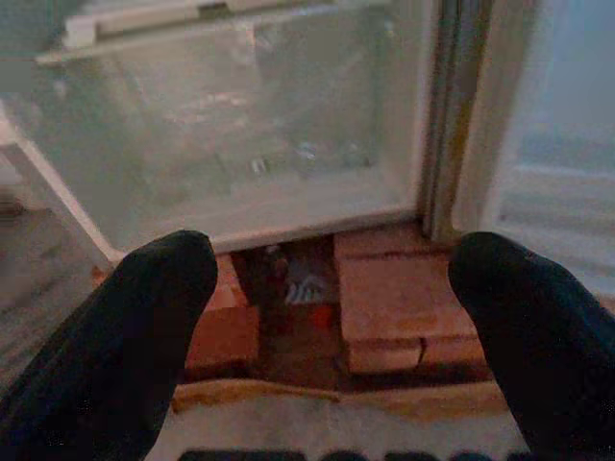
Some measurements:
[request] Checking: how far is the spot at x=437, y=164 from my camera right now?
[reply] 41.3 cm
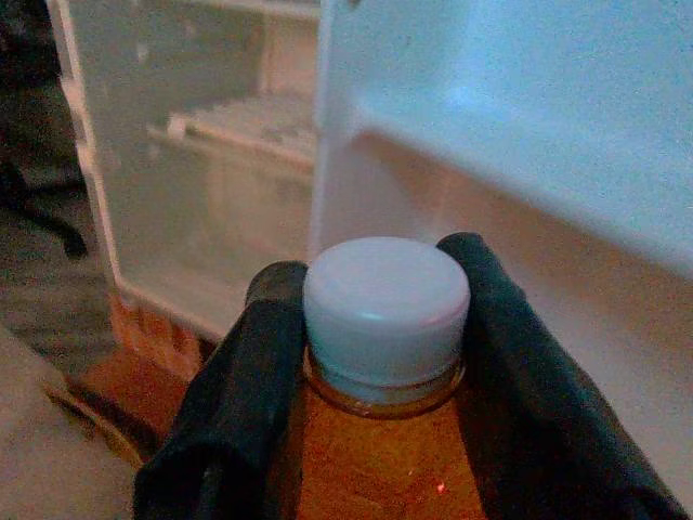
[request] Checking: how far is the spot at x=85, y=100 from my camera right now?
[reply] 52.3 cm
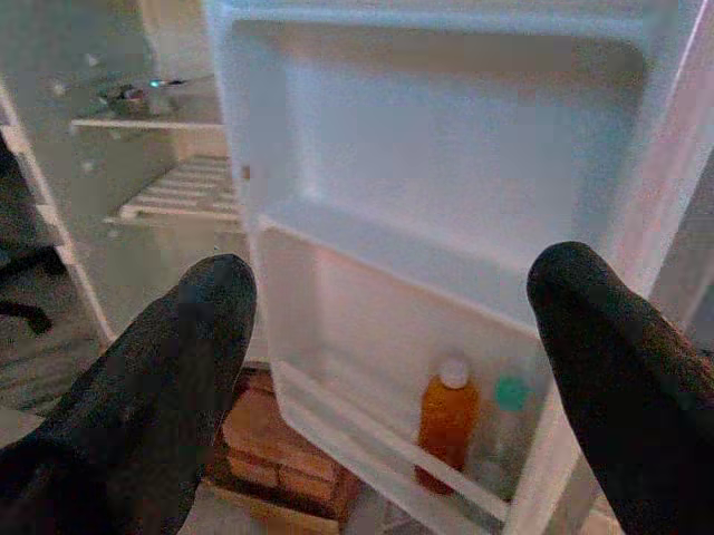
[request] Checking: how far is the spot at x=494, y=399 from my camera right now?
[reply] 45.0 cm
